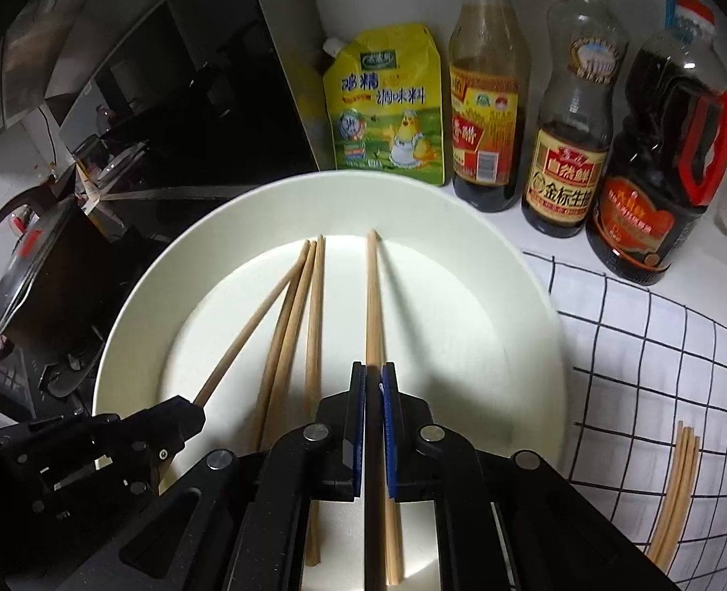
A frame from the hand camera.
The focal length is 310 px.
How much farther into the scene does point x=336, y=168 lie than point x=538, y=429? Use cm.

22.2

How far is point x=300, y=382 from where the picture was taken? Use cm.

18.5

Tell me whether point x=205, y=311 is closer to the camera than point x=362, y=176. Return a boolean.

false

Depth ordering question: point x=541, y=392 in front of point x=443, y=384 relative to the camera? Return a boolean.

true

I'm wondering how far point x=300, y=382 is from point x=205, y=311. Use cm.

11.6

